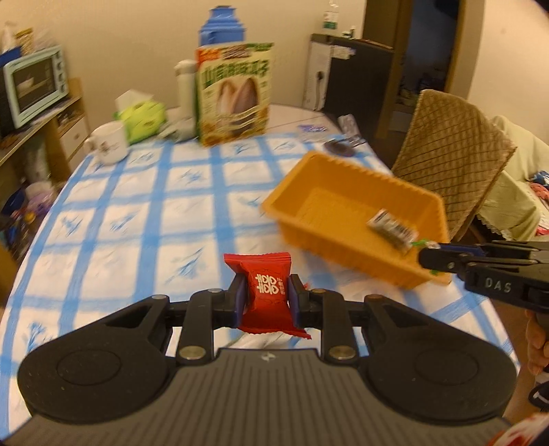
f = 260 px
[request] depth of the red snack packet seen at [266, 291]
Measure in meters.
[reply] 0.136 meters
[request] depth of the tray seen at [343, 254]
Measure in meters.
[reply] 0.333 meters
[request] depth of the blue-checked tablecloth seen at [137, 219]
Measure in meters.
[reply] 0.398 meters
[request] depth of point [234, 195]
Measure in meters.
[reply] 0.464 meters
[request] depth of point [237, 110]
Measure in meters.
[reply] 0.581 meters
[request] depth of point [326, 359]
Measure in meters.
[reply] 0.058 meters
